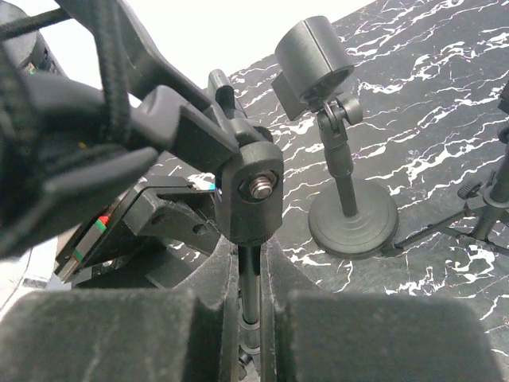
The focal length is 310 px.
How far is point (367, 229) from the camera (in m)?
0.369
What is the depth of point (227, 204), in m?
0.101
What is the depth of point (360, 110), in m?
0.253
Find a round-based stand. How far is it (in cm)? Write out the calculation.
Location: (355, 238)
Edges: (308, 218), (398, 218)
Apparent size = 398 − 308 = 90 px
True size ≈ 10.6 cm
Distance from the camera = focal length × true size / apparent size = 310 × 10.6 / 90 = 36.5 cm
